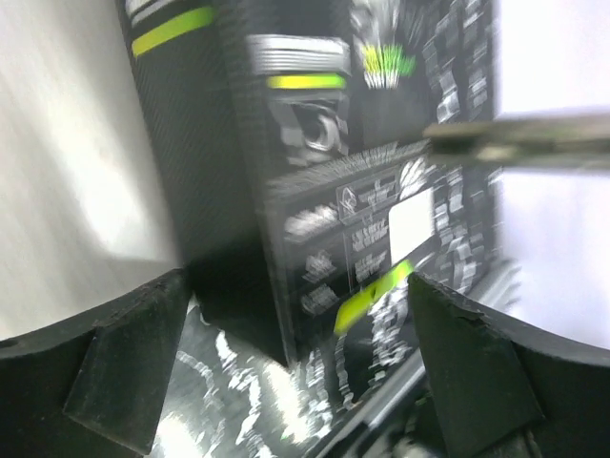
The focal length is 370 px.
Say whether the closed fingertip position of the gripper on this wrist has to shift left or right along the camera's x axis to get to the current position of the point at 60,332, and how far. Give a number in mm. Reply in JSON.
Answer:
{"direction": "left", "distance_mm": 54}

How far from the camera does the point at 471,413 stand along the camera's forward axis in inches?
3.81

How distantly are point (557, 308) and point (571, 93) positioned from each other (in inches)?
13.17

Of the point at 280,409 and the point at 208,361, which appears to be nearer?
the point at 208,361

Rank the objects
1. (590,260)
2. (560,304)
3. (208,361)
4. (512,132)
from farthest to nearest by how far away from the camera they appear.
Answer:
(560,304) → (590,260) → (208,361) → (512,132)

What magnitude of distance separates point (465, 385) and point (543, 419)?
0.032m

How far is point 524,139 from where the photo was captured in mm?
156

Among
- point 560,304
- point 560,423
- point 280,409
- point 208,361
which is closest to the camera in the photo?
point 560,423

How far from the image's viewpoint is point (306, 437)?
0.327m

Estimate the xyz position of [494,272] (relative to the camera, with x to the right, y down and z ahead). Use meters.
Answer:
(0.299, 0.063, 0.589)

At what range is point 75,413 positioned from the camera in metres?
0.074

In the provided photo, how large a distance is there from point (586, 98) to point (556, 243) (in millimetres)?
207

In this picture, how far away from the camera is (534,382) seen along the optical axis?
2.80 inches

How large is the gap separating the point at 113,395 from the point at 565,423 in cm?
9.5

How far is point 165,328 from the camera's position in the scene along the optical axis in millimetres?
122

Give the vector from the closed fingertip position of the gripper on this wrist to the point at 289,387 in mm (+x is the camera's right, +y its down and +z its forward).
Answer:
(-12, 107, 152)

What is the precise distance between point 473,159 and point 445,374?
10.6 cm

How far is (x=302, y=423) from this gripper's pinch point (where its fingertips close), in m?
0.224

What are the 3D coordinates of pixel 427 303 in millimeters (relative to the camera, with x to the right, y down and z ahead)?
(42, 25, 130)

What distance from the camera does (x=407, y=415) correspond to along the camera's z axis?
421 mm

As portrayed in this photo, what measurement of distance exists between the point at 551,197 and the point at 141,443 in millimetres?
578

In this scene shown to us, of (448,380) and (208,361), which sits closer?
(448,380)

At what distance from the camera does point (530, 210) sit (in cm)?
54.4

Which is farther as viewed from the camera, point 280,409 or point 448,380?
point 280,409

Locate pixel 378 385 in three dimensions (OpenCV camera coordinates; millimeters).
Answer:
(77, 161, 392)

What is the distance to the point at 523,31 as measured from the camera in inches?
17.83

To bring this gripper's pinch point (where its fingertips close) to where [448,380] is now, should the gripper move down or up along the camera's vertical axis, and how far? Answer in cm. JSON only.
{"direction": "down", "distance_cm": 2.5}
